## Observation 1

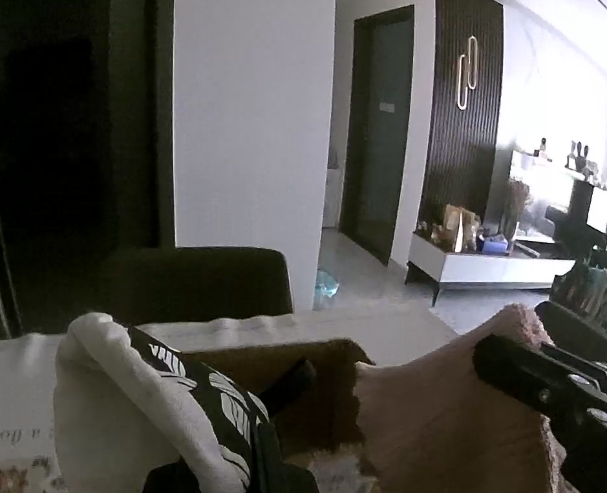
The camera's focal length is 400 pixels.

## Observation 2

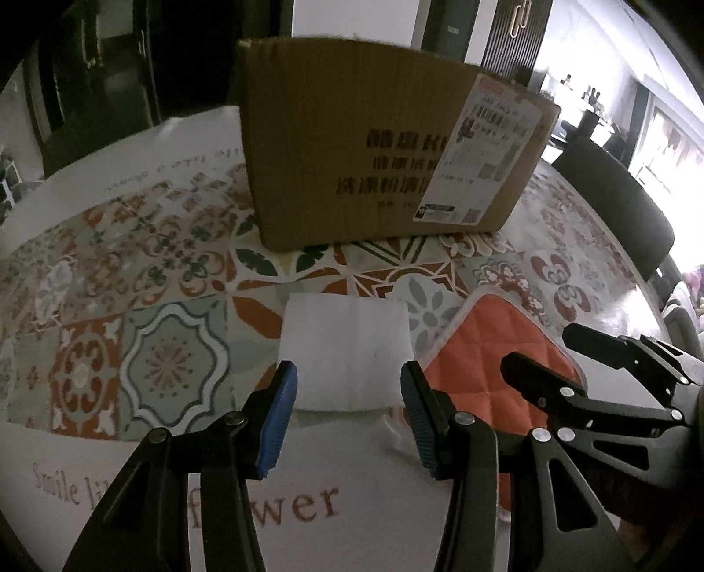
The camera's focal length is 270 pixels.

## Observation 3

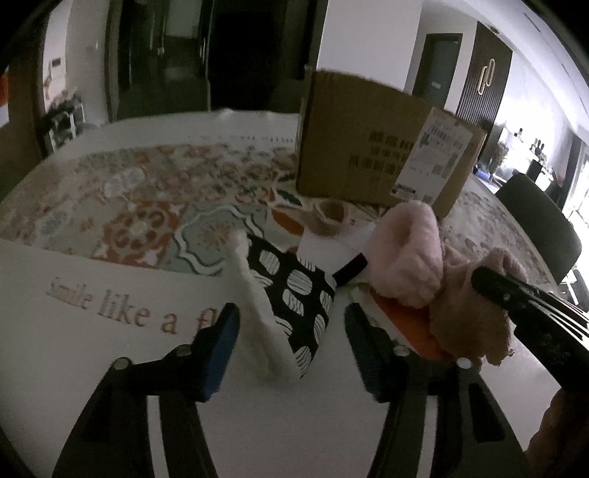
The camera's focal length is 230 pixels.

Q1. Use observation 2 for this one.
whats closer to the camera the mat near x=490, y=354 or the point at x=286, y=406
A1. the point at x=286, y=406

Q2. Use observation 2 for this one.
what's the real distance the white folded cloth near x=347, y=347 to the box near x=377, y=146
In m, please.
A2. 0.13 m

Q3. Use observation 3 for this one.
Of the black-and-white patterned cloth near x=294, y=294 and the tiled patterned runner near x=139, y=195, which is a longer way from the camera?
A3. the tiled patterned runner

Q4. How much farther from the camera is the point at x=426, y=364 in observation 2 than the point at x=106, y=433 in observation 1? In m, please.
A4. 0.07 m

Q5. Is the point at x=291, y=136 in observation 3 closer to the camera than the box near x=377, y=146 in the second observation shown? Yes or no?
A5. no

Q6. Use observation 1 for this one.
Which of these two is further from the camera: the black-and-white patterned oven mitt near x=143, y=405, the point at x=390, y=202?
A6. the point at x=390, y=202

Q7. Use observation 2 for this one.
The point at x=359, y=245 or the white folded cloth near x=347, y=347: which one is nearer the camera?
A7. the white folded cloth near x=347, y=347

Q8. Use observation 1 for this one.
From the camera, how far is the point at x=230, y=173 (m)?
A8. 1.46 m

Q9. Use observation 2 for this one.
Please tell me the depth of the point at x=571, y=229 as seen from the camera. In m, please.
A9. 0.30 m

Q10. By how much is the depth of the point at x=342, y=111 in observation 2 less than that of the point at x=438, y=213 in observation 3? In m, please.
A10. 0.16 m

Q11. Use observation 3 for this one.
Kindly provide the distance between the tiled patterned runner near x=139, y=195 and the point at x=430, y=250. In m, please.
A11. 0.32 m

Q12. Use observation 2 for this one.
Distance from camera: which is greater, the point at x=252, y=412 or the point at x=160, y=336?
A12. the point at x=160, y=336

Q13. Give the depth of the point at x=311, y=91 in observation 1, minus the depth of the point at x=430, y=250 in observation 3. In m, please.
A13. 1.33 m

